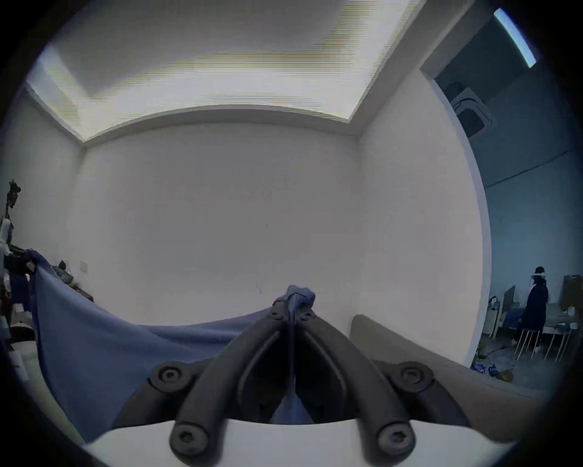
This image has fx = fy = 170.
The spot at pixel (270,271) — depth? 41.7 inches
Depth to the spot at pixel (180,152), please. 42.7 inches
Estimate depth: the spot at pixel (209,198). 42.1 inches
